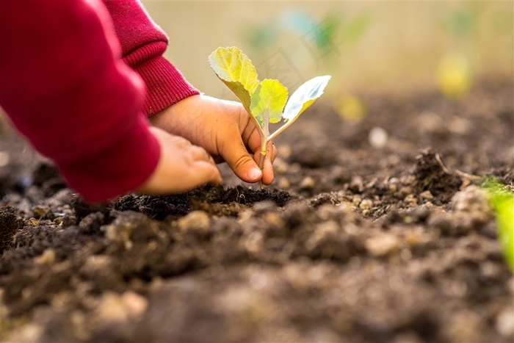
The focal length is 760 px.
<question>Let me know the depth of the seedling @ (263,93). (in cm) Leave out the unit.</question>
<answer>47.1</answer>
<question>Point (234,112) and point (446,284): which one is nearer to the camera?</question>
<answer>point (446,284)</answer>
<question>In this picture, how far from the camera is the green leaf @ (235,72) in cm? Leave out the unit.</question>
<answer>46.8</answer>
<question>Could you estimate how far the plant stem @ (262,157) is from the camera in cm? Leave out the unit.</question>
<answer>48.9</answer>
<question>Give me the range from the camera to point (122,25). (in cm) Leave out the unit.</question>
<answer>51.2</answer>
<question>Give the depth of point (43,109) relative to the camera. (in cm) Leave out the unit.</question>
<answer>39.0</answer>
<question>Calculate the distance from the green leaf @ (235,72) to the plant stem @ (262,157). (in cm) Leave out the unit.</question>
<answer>5.9</answer>
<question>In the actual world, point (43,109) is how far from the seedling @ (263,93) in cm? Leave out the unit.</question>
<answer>14.1</answer>
